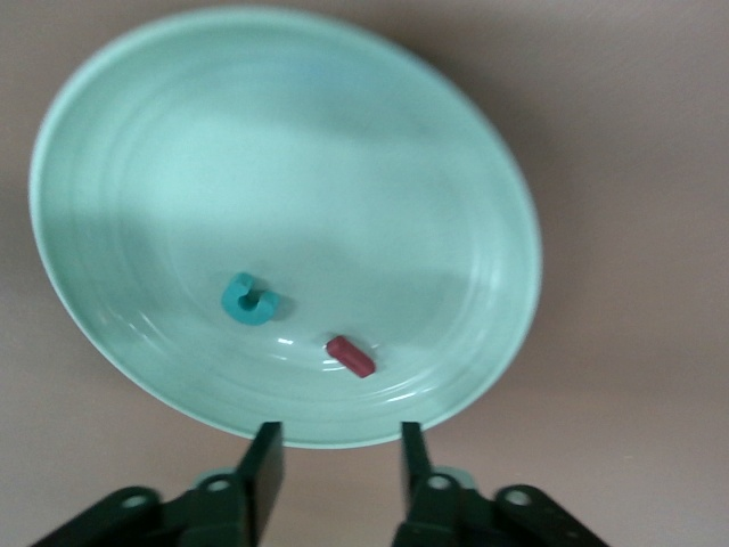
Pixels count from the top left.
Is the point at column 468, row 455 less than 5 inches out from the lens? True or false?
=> false
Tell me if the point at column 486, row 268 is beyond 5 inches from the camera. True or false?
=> true
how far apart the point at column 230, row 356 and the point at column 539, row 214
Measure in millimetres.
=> 160
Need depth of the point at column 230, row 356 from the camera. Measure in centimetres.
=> 22.4
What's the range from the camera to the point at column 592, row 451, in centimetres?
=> 25.2
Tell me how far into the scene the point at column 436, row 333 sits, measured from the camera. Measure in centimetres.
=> 20.3
